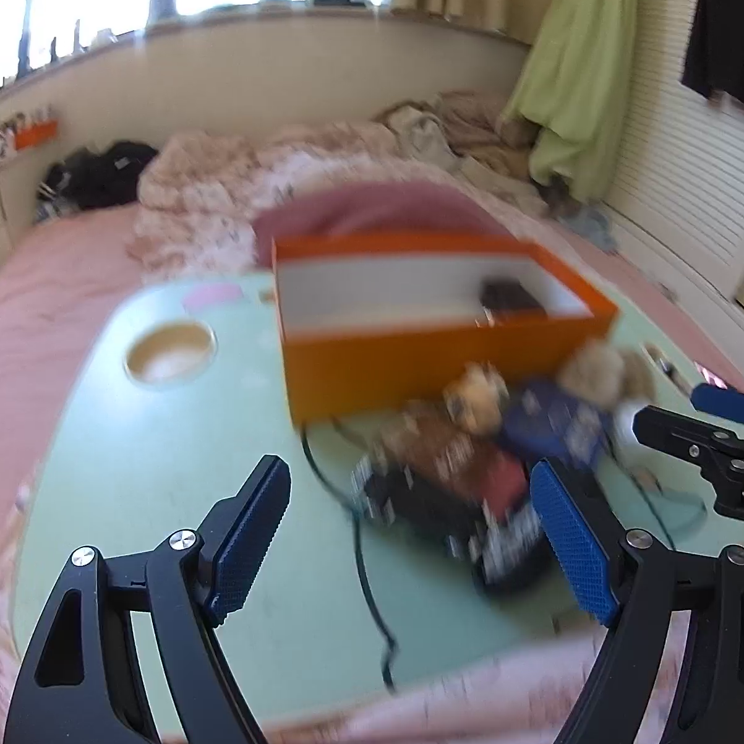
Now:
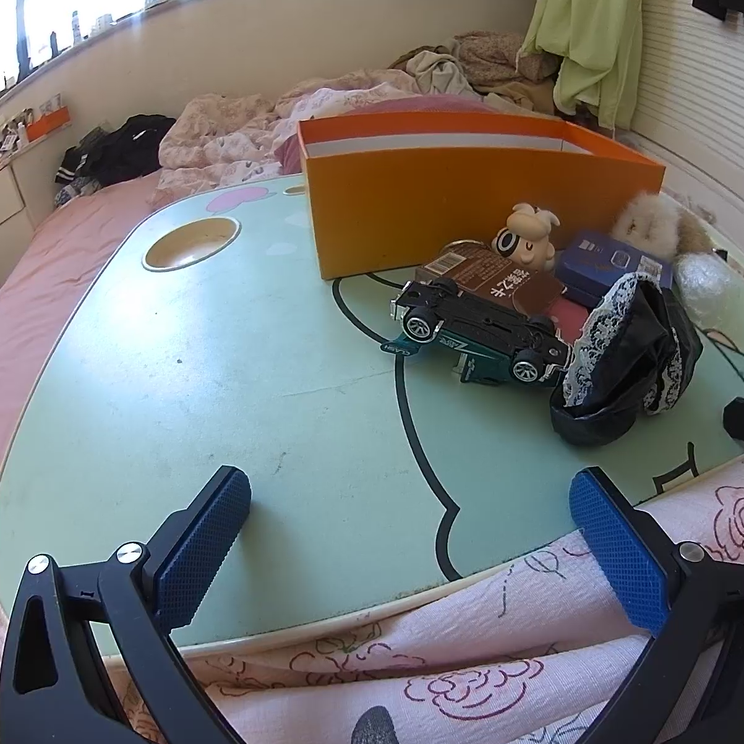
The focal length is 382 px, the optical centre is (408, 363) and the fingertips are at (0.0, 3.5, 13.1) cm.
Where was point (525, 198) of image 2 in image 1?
[478, 357]
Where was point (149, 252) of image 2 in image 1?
[129, 351]
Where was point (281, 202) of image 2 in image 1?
[254, 314]
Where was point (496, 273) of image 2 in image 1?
[445, 445]
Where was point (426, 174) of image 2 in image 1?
[392, 352]
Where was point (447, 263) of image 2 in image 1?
[404, 440]
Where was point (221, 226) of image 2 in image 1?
[197, 334]
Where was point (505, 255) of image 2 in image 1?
[454, 421]
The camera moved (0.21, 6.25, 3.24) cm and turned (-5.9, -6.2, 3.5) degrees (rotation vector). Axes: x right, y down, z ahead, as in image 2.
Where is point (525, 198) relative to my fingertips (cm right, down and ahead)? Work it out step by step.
In image 1: (478, 357)
Lens distortion: too large to triangulate
Depth by eye ~ 18.8 cm
Right of the camera ~ 6.4 cm
Down from the camera ~ -9.0 cm
Offset = (right, down, depth) - fingertips = (6.4, -9.0, 18.8) - (0.0, 3.5, 13.1) = (6.4, -12.5, 5.7) cm
Between the fingers? no
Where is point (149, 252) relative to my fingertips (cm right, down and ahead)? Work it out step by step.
In image 1: (129, 351)
Lens distortion: too large to triangulate
Depth by eye ~ 23.3 cm
Right of the camera ~ -19.6 cm
Down from the camera ~ -8.5 cm
Offset = (right, down, depth) - fingertips = (-19.6, -8.5, 23.3) - (0.0, 3.5, 13.1) = (-19.6, -12.0, 10.2) cm
Between the fingers? no
